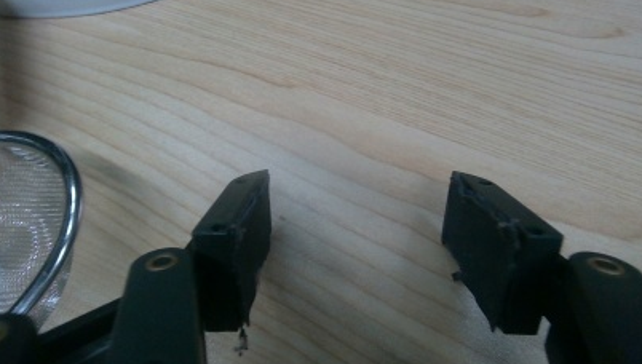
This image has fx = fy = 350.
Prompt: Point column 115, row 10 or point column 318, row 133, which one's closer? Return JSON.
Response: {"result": "point column 318, row 133"}

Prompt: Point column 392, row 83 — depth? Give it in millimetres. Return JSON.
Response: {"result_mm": 145}

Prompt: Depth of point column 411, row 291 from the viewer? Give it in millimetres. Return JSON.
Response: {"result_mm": 104}

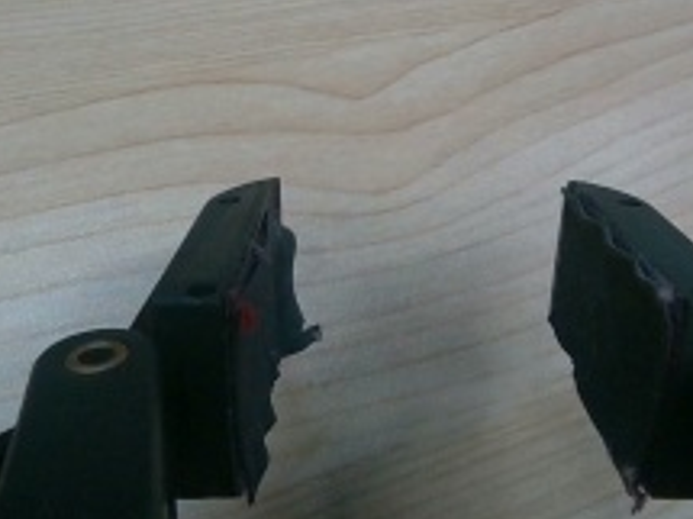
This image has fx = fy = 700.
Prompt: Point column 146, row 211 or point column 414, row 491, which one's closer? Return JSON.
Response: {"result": "point column 414, row 491"}

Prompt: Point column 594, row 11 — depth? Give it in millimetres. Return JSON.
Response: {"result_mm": 170}

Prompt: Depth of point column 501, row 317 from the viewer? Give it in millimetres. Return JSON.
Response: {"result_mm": 129}

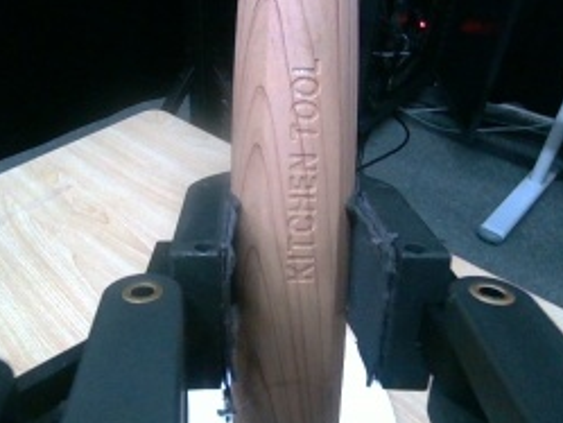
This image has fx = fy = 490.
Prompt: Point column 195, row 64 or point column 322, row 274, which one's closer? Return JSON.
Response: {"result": "point column 322, row 274"}

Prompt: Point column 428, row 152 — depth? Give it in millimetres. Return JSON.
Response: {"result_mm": 1716}

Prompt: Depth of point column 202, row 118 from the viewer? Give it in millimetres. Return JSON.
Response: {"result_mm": 1690}

